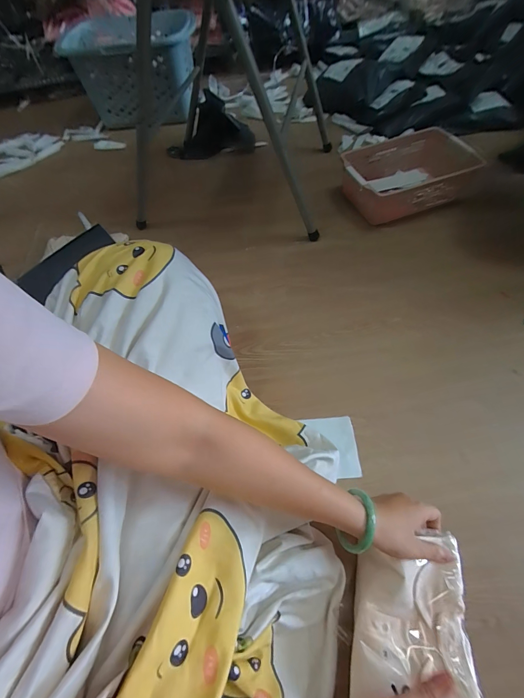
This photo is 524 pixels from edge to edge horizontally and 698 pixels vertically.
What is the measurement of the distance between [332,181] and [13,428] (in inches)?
35.48

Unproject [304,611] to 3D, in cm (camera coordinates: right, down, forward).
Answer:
(5.5, 34.2, 39.1)

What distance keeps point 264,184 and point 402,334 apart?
576mm

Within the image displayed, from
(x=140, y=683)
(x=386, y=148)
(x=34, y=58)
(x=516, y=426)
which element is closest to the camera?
(x=140, y=683)

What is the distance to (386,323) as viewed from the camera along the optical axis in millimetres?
626

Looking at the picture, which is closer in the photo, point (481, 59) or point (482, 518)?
point (482, 518)

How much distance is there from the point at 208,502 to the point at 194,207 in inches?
32.00

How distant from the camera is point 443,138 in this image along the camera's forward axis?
0.78 meters

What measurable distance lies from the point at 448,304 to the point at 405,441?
0.31 metres

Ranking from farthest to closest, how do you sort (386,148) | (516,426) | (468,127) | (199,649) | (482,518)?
(468,127) > (386,148) > (516,426) > (482,518) > (199,649)

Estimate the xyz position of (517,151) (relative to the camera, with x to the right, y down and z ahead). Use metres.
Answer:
(0.752, -0.581, 0.883)

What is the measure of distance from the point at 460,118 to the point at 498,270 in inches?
24.20

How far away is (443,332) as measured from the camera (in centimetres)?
60.1

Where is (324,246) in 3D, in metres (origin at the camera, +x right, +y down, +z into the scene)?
(0.156, -0.257, 0.750)

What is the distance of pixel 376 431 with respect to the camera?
527mm

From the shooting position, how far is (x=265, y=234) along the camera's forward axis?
30.07 inches

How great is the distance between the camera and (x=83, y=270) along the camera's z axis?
0.45m

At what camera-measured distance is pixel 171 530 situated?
347 millimetres

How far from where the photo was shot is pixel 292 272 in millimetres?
707

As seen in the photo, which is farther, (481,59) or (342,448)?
(481,59)

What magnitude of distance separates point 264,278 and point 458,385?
453 millimetres

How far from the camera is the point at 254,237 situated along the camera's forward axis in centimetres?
76.5

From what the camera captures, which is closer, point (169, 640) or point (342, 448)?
point (169, 640)
